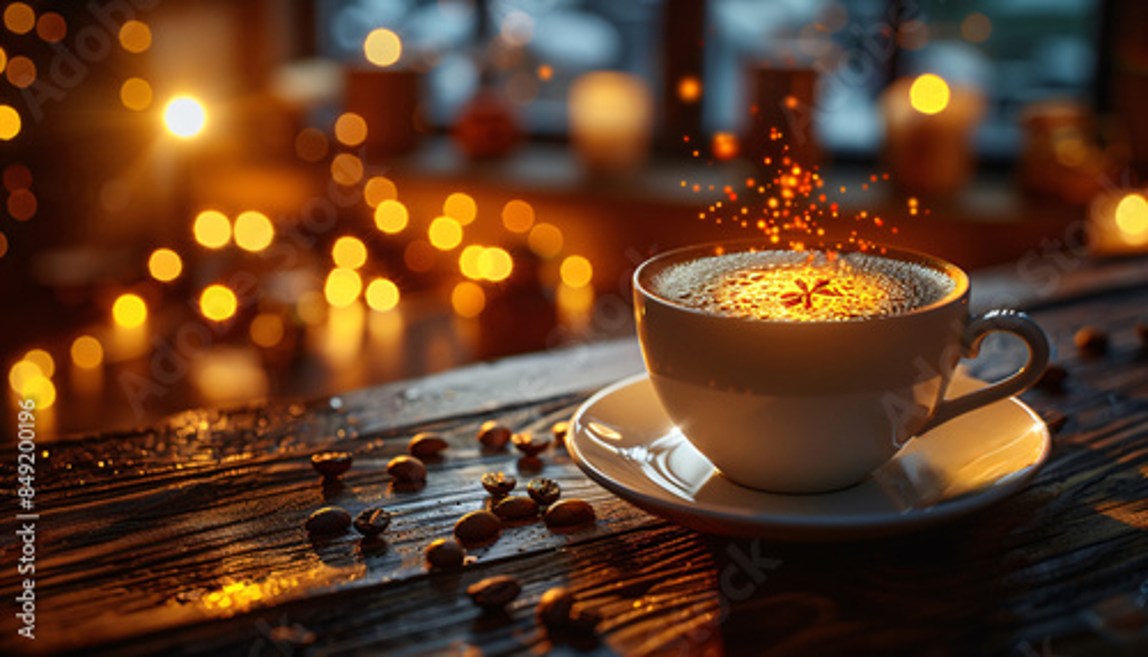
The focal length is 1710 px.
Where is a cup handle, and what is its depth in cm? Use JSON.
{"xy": [1006, 384], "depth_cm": 51.1}
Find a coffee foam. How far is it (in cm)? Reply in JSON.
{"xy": [802, 286], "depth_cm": 51.9}
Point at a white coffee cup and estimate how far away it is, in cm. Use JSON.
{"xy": [813, 380], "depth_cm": 48.1}
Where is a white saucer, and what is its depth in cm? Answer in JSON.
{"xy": [857, 511], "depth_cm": 49.0}
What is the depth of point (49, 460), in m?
0.57
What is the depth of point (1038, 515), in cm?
51.1
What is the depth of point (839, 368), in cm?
48.0
